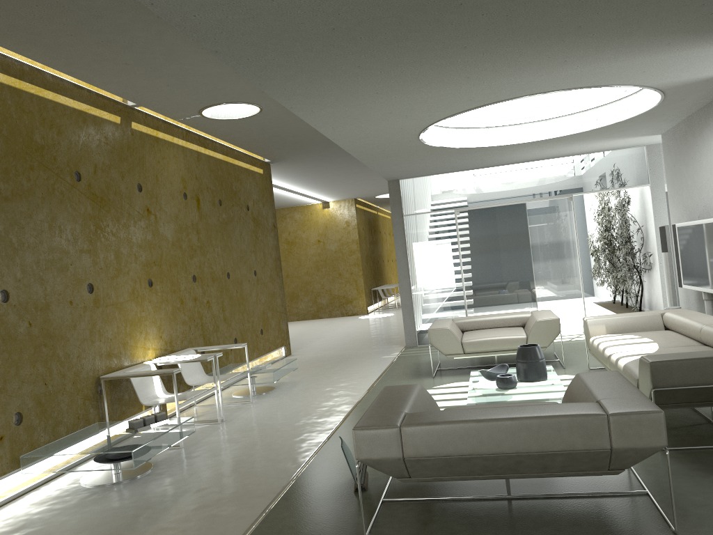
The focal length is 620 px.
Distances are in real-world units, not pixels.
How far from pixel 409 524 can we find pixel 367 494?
0.54m

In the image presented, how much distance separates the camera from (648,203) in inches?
369

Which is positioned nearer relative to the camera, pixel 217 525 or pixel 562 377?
pixel 217 525

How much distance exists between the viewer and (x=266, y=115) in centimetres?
743

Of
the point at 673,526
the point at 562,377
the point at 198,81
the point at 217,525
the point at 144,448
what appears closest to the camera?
the point at 673,526

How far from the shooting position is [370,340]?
11309mm

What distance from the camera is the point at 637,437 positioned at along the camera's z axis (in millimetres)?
2838

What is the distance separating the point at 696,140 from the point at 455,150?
2732 millimetres

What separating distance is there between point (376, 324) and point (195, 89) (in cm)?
886

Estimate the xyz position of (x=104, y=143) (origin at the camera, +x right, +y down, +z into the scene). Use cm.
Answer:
(-242, -119, 592)

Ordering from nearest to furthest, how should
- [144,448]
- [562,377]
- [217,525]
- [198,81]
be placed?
[217,525]
[144,448]
[198,81]
[562,377]

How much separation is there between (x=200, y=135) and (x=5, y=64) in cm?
331

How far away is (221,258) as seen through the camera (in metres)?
8.25

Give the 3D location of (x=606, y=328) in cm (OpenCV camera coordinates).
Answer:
(256, 62, 631)

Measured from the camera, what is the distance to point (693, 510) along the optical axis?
3048 millimetres

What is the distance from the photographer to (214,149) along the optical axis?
8404mm

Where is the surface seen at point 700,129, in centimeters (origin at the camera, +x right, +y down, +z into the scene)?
(384, -154, 691)

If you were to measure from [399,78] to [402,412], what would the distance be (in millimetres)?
2440

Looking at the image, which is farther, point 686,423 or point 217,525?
point 686,423

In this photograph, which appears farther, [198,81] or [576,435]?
[198,81]

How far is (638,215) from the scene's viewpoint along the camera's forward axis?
10071 millimetres

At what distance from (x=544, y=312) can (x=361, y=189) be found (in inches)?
347

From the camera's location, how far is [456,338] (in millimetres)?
7077
